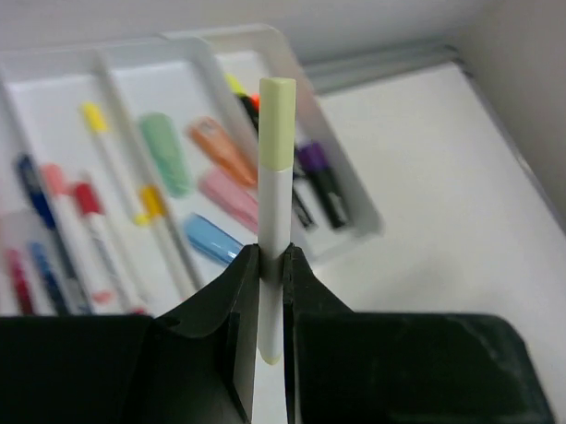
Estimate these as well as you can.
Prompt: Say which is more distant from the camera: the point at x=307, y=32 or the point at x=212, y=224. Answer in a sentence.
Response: It's the point at x=307, y=32.

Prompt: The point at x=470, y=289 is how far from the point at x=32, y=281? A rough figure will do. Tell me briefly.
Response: Around 468mm, point to point.

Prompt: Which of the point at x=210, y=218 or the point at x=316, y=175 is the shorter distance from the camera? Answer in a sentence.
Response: Pretty sure it's the point at x=210, y=218.

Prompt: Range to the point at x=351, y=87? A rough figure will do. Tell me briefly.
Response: Close to 503mm.

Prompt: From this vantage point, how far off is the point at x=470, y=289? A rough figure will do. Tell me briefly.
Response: About 458mm from the camera.

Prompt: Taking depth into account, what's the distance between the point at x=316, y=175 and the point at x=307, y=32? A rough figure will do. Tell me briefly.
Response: Roughly 194mm.

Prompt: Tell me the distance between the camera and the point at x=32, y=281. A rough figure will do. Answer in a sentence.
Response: That's 270mm.

